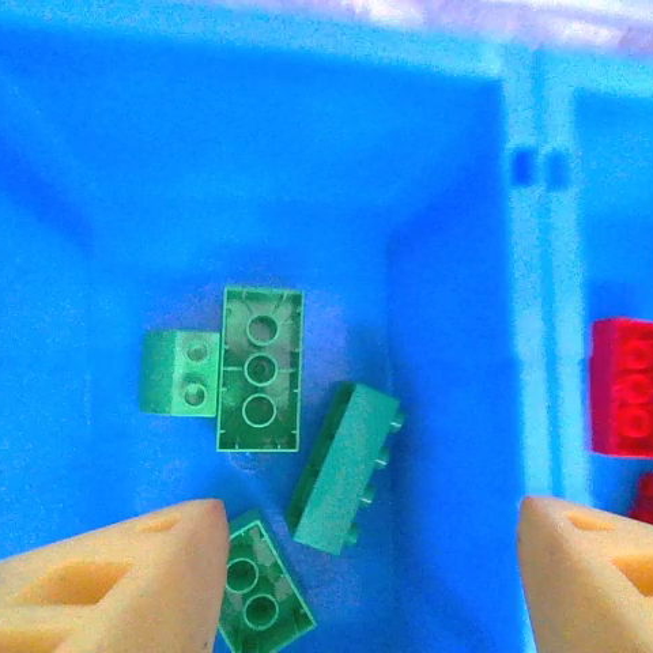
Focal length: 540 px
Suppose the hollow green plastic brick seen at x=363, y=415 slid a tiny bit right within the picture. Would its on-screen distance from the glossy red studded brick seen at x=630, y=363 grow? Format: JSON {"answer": "no"}
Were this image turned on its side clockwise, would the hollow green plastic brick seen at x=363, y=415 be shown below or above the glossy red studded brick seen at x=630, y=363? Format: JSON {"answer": "above"}
